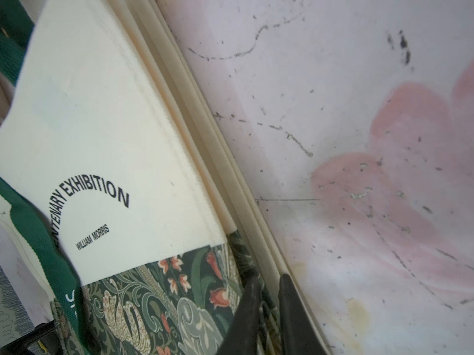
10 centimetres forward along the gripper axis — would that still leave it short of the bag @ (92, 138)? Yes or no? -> no
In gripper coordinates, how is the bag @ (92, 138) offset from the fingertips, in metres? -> left by 0.12, up by 0.05 and forward by 0.06
